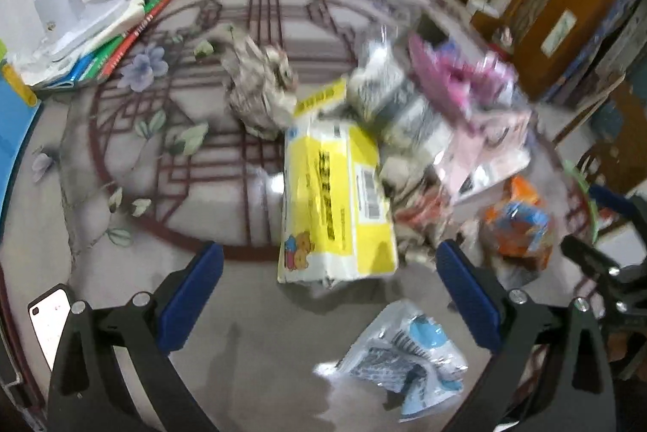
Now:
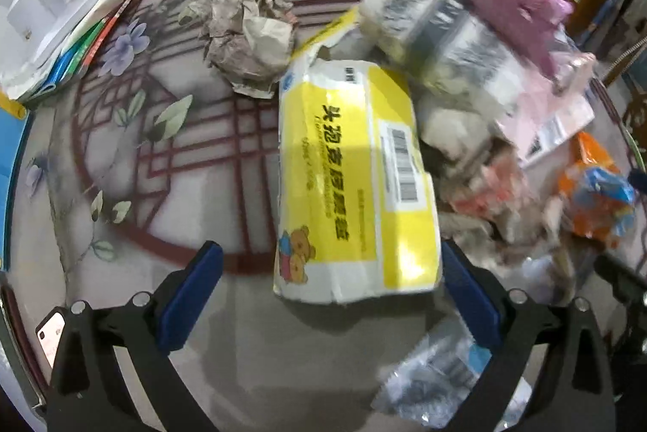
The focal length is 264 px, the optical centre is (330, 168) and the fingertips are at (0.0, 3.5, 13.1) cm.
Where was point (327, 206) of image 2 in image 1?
[322, 218]
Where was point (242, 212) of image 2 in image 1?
[246, 217]
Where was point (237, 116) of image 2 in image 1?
[245, 146]
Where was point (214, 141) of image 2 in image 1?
[226, 162]
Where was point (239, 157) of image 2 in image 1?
[245, 177]
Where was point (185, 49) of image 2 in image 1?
[201, 83]
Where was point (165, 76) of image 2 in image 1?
[184, 103]
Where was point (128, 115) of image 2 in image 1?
[149, 129]
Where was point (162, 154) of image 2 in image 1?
[181, 166]
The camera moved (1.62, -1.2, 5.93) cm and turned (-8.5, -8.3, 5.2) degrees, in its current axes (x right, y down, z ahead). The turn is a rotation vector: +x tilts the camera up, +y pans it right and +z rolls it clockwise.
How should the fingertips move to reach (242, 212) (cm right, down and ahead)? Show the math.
Match in image 1: (246, 217)
Lens distortion: small
Corrected for the turn = (246, 217) rotated by (8.5, 8.3, -5.2) degrees = (290, 182)
Shift in x = 290 - 242 = 48 px
Pixels from centre = 290 - 330 = -40 px
Depth = (focal length * move right - pixels from centre * move ahead) / shift = (264 * 1.62 - (-40) * 5.93) / 48 = (427.68 - (-237.2)) / 48 = 664.88 / 48 = 13.9 cm
Right of the camera: about -4.9 cm
Down from the camera: about 2.5 cm
From the fingertips = (right, down, depth) - fingertips = (-4.9, 2.5, 13.9) - (0.0, 3.5, 13.1) = (-4.9, -1.0, 0.8) cm
Is that point where the fingertips would close? maybe
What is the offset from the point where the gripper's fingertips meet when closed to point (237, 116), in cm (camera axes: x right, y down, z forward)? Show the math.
Match in image 1: (245, 146)
Lens distortion: small
Corrected for the turn = (245, 146) rotated by (8.5, 8.3, -5.2) degrees = (281, 113)
Shift in x = 281 - 237 = 44 px
Pixels from centre = 281 - 330 = -49 px
Depth = (focal length * move right - pixels from centre * move ahead) / shift = (264 * 1.62 - (-49) * 5.93) / 44 = (427.68 - (-290.57)) / 44 = 718.25 / 44 = 16.3 cm
Right of the camera: about -6.1 cm
Down from the camera: about -3.4 cm
From the fingertips = (right, down, depth) - fingertips = (-6.1, -3.4, 16.3) - (0.0, 3.5, 13.1) = (-6.1, -6.9, 3.2) cm
Is that point where the fingertips would close? no
